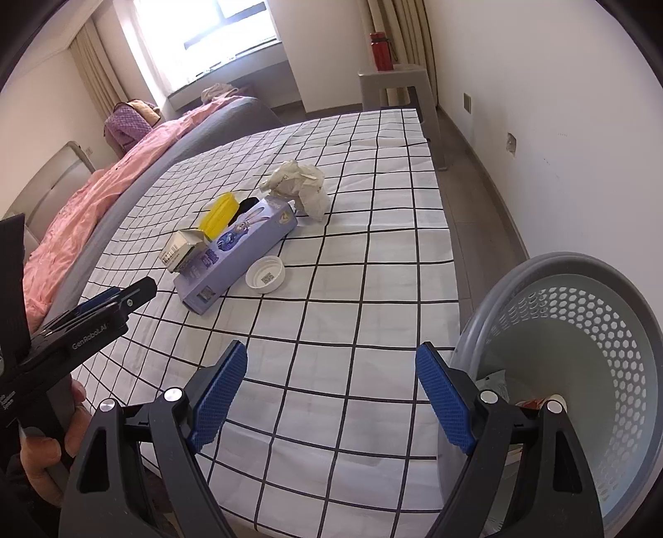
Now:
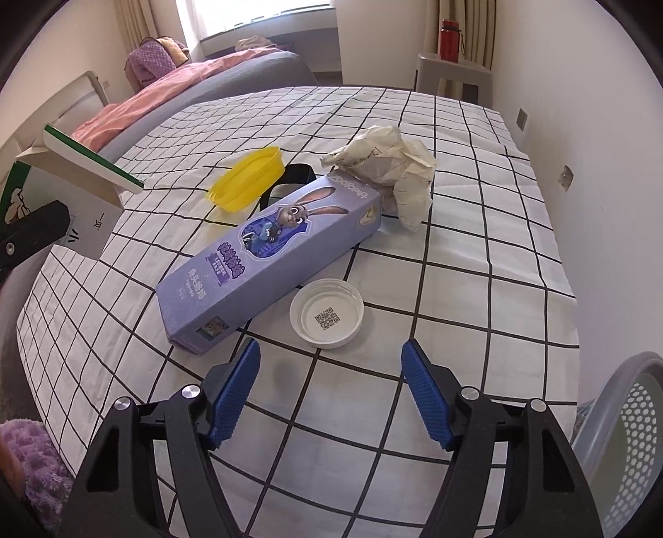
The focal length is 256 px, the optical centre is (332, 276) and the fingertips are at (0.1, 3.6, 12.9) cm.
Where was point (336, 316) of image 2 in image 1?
[272, 276]
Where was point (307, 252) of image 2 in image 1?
[251, 245]
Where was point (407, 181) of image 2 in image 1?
[304, 190]
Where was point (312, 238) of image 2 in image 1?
[250, 236]
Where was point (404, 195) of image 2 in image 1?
[304, 198]
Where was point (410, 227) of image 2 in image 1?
[316, 218]
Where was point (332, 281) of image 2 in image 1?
[267, 257]
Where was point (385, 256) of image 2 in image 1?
[300, 239]
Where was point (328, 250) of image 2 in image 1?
[264, 242]
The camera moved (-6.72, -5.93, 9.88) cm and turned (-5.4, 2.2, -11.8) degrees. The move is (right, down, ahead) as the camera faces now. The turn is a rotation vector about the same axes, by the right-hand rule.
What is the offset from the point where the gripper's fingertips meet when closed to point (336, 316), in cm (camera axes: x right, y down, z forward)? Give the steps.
Match in image 1: (272, 276)
Lens distortion: small
Corrected for the turn = (272, 276) rotated by (5.4, -2.2, 11.8) degrees = (265, 238)
Parallax in y = 238 − 316 = -78 px
Pixels from centre = 238 − 276 = -38 px
Depth = (focal length × move down − pixels from centre × move ahead) / parallax = (256 × (-5.93) − (-38) × 9.88) / (-78) = (-1518.08 − (-375.44)) / (-78) = -1142.64 / (-78) = 14.6 cm
Right of the camera = (x − centre x) × depth / focal length = (336 − 332) × 14.6 / 256 = 0.2 cm
Down from the camera = (y − centre y) × depth / focal length = (316 − 276) × 14.6 / 256 = 2.3 cm
Offset = (right, down, depth) − fingertips = (0.2, 2.3, 14.6) − (0.1, 3.6, 12.9) = (0.1, -1.3, 1.7) cm
Would closing now pinch that exact spot? no
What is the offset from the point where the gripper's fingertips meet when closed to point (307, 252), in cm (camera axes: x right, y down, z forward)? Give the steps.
Match in image 1: (251, 245)
Lens distortion: too large to triangulate
Estimated depth ≈ 14.3 cm
Right of the camera = (x − centre x) × depth / focal length = (307 − 332) × 14.3 / 256 = -1.4 cm
Down from the camera = (y − centre y) × depth / focal length = (252 − 276) × 14.3 / 256 = -1.3 cm
Offset = (right, down, depth) − fingertips = (-1.4, -1.3, 14.3) − (0.1, 3.6, 12.9) = (-1.5, -4.9, 1.4) cm
Would closing now pinch that exact spot? no
